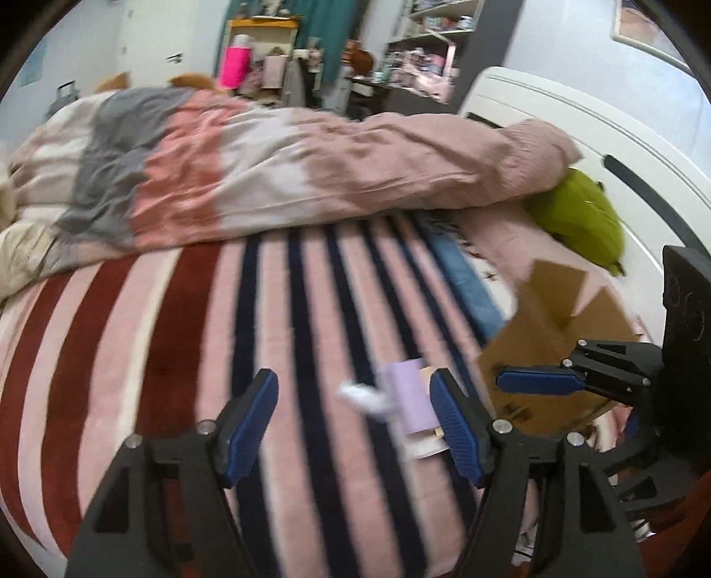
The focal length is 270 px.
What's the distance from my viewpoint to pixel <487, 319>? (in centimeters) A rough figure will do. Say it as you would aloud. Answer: forty-two centimetres
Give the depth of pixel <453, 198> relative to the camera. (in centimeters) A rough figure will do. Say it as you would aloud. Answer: fifty-four centimetres
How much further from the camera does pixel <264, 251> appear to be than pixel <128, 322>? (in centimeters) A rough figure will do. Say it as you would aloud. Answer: sixteen centimetres
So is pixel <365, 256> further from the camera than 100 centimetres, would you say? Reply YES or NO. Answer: NO
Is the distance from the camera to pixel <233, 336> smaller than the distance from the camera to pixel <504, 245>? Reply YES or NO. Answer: YES
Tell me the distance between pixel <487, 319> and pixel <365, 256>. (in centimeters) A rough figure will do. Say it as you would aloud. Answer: twenty-four centimetres
